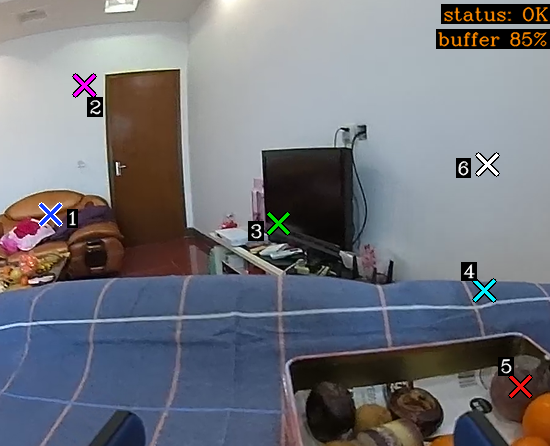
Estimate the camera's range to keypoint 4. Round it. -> ~0.3 m
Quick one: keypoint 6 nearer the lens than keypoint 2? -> Yes
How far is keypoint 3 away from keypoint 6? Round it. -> ~1.2 m
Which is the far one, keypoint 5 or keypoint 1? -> Keypoint 1
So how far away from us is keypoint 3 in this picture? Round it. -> ~2.1 m
